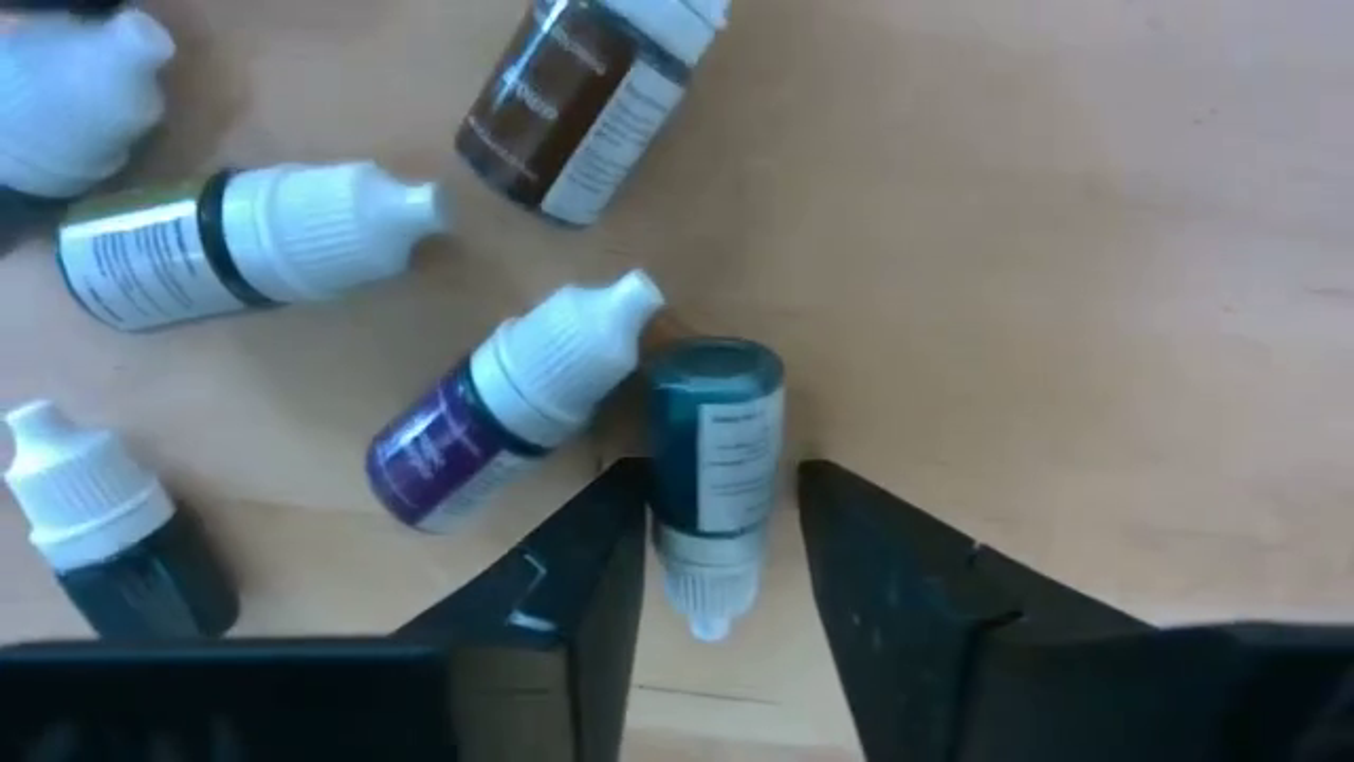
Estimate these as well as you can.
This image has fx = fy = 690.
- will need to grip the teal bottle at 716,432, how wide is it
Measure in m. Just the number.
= 0.017
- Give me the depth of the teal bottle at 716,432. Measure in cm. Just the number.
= 8.8
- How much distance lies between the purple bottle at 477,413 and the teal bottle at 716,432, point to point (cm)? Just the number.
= 3.1
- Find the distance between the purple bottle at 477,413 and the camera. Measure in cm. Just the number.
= 8.8
